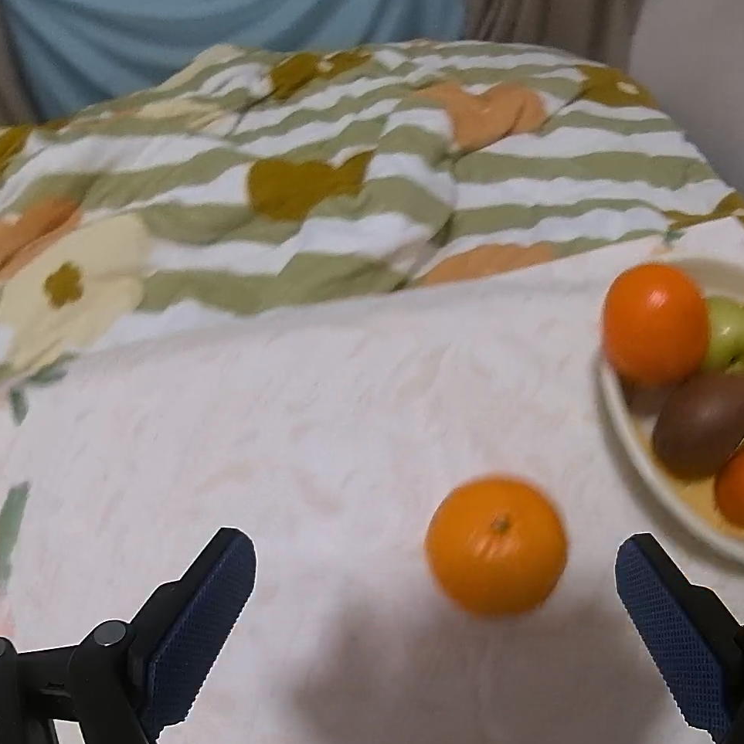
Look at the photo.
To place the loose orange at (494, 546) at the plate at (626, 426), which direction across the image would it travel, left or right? Right.
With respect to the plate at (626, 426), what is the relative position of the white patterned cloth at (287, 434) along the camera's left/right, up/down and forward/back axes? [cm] Left by 16.4 centimeters, down by 0.5 centimeters, forward by 3.3 centimeters.
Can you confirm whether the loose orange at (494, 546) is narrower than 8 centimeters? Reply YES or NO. YES.
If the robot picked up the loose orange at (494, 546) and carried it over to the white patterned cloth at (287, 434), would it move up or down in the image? Up.
